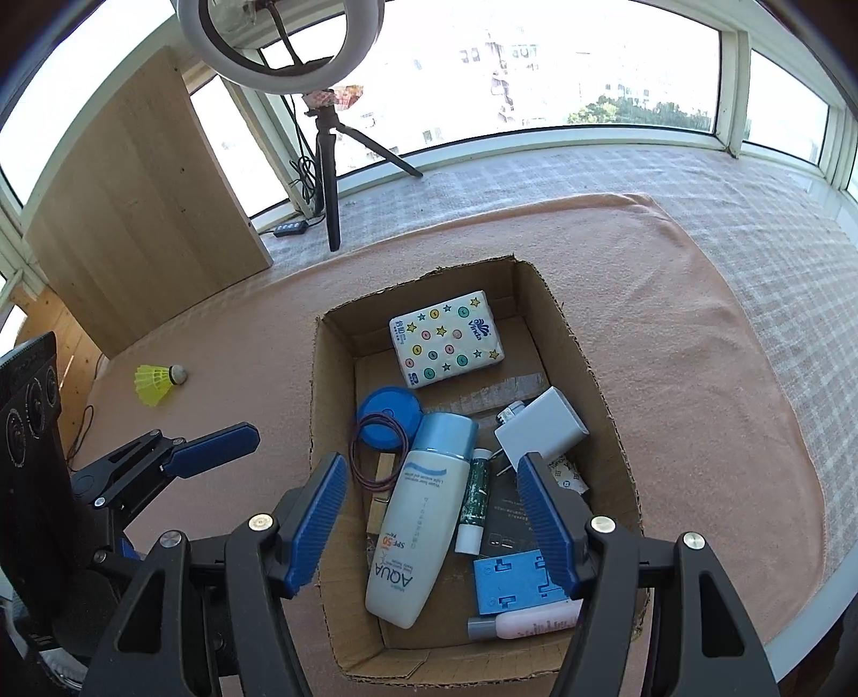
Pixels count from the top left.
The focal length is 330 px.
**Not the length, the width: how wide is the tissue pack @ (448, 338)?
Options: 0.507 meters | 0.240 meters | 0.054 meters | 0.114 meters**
0.054 meters

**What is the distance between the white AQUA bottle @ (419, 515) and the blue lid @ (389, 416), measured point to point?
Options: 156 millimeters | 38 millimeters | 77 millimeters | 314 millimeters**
77 millimeters

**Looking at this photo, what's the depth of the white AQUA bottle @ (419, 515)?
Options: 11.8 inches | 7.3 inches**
7.3 inches

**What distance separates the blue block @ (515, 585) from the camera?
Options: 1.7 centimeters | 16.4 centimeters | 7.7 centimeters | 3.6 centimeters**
16.4 centimeters

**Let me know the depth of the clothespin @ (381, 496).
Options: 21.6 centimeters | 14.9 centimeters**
21.6 centimeters

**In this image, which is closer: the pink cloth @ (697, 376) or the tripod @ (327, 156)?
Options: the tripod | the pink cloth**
the pink cloth

